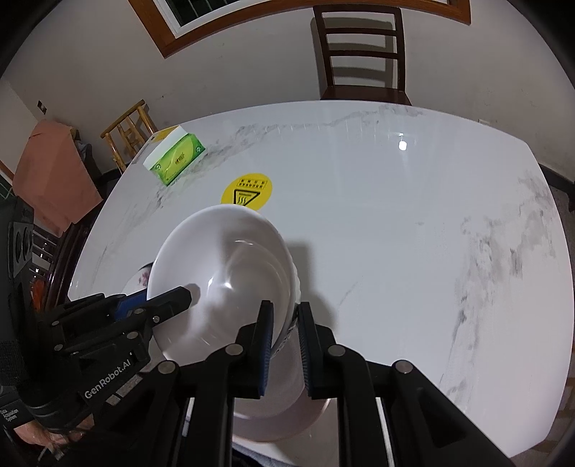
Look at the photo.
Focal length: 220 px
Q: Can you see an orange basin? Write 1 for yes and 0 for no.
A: 0
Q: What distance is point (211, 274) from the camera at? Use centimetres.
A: Approximately 17.1 cm
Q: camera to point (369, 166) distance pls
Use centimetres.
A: Approximately 33.7 cm
